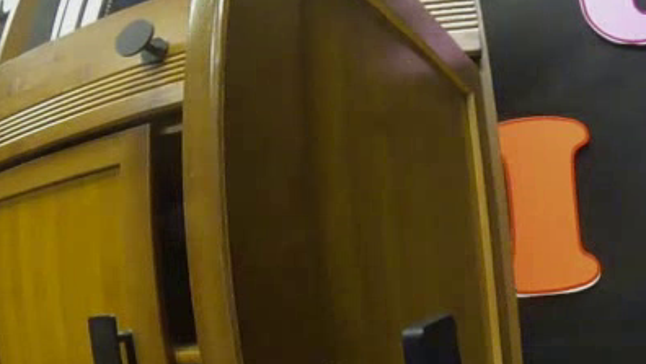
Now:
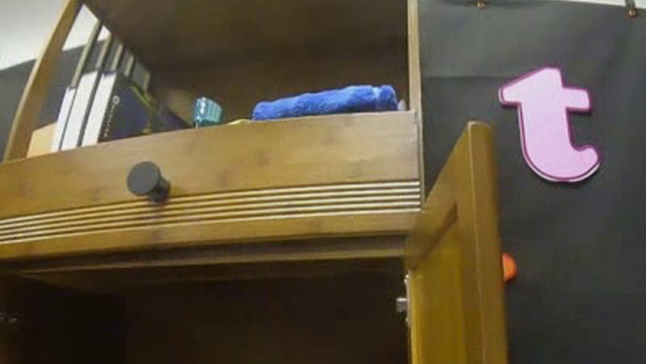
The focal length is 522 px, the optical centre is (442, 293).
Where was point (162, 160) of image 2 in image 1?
[157, 20]
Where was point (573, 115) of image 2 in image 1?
out of view
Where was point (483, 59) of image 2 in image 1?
out of view
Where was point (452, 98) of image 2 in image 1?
out of view
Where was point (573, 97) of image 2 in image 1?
out of view
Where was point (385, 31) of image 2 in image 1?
out of view
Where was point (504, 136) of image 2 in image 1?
[561, 2]
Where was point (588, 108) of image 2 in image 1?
out of view
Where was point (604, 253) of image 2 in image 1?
out of view
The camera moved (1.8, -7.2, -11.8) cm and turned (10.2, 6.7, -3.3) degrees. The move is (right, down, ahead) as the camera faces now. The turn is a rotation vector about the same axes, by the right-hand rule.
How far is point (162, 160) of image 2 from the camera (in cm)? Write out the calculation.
Match in image 1: (157, 20)
Lens distortion: too large to triangulate
Depth ≈ 52.3 cm
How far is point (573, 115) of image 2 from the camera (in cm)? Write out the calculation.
Match in image 1: out of view, so can't triangulate
Depth ≈ 107.3 cm
